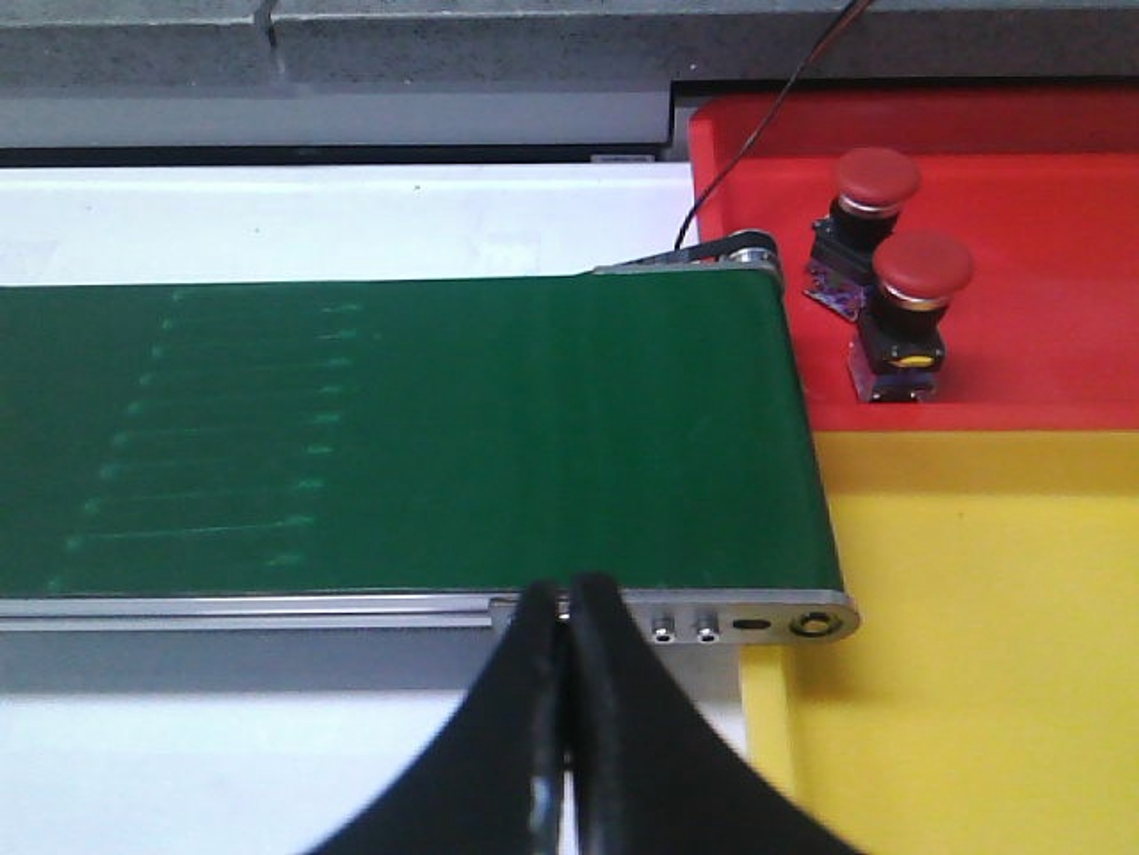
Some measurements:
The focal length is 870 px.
Is the part of the red plastic tray near [1029, 170] lost if only the right half of the frame is kept? Return JSON. -> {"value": "no"}
Should a rope on the yellow tray near [970, 725] be pulled leftwards to centre it in the frame? Return JSON. -> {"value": "yes"}
